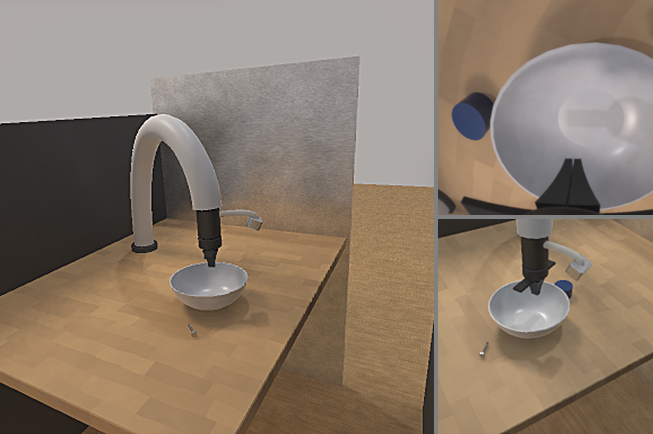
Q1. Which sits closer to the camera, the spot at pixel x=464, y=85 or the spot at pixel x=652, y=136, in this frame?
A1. the spot at pixel x=652, y=136

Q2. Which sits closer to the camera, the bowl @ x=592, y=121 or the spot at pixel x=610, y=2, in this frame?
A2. the spot at pixel x=610, y=2

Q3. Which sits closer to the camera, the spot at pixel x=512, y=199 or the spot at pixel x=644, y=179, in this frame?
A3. the spot at pixel x=644, y=179

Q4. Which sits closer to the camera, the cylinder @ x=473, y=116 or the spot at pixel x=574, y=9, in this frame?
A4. the spot at pixel x=574, y=9

